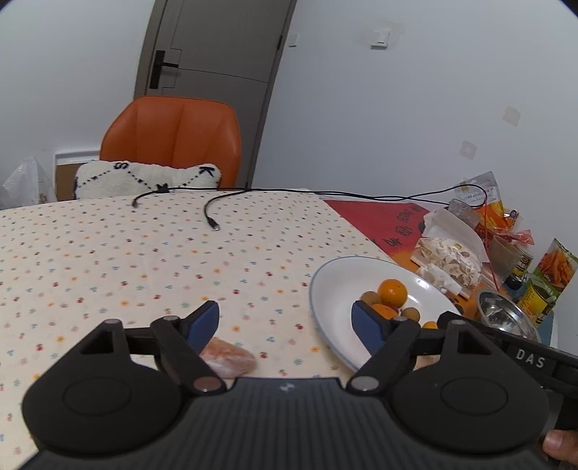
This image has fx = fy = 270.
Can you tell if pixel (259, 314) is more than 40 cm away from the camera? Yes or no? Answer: No
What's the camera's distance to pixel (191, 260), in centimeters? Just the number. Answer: 32.0
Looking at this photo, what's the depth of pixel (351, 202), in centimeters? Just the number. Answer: 66.2
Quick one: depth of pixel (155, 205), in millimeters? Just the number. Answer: 419
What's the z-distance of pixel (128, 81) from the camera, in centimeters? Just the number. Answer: 112.0
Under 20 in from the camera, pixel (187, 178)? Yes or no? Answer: No
